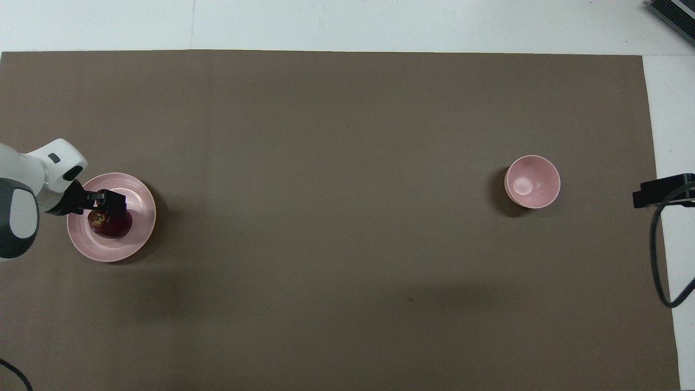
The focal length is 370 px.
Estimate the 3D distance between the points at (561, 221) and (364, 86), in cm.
57.4
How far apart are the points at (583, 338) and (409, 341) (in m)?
0.396
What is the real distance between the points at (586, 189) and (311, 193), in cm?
65.6
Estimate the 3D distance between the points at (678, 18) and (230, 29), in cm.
112.2
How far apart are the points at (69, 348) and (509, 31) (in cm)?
127.6
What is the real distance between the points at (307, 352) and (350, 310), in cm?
13.0
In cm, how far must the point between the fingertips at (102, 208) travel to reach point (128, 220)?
5.6
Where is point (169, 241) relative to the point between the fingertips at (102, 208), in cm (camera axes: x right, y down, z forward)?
11.9, 7.8, 5.2
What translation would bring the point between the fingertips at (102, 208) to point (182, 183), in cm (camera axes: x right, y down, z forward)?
14.0, -5.5, 7.1
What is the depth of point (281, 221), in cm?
87.2
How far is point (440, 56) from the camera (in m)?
0.930
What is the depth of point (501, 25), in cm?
94.9
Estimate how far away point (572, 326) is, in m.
0.847
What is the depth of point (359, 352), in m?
0.833
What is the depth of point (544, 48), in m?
0.942
